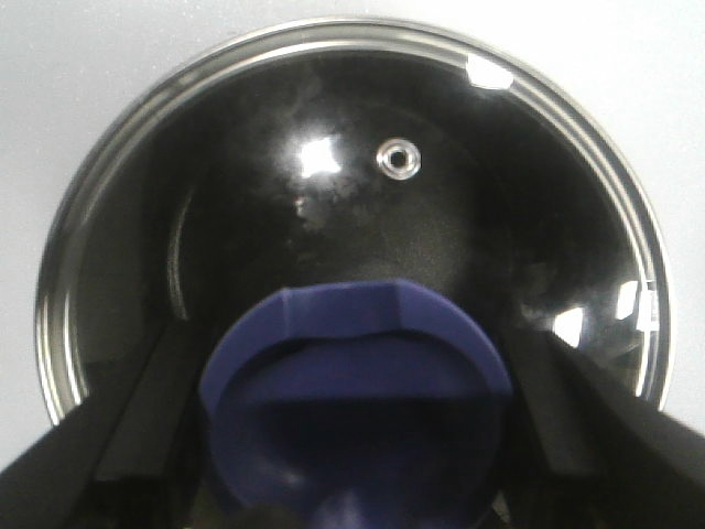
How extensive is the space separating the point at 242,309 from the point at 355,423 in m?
0.160

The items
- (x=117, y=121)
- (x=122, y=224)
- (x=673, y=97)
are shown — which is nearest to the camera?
(x=117, y=121)

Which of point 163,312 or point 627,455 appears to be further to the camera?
point 163,312

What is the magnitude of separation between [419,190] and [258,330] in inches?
6.34

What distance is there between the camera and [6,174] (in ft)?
0.763

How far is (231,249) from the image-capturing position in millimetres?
241

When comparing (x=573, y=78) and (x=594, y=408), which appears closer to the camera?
(x=594, y=408)

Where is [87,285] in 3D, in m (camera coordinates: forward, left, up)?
(0.160, 0.078, -0.013)

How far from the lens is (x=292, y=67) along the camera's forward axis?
0.146m

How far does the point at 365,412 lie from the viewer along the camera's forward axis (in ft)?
0.307

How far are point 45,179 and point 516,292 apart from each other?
0.672 ft

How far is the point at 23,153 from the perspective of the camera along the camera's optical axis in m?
0.231

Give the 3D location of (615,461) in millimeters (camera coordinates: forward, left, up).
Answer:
(78, -38, -32)

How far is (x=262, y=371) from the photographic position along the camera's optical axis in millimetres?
92

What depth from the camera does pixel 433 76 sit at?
0.142 m

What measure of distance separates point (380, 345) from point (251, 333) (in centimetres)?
2.2

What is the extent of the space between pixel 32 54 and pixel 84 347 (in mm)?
137

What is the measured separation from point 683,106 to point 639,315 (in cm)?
12.7

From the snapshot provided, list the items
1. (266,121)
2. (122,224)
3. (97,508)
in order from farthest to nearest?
(266,121) → (122,224) → (97,508)

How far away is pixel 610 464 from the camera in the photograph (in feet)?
0.258

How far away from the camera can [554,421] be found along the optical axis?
85 millimetres

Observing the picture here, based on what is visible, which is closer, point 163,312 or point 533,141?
point 533,141

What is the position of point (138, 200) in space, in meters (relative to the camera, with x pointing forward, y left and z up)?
(0.177, 0.070, 0.013)
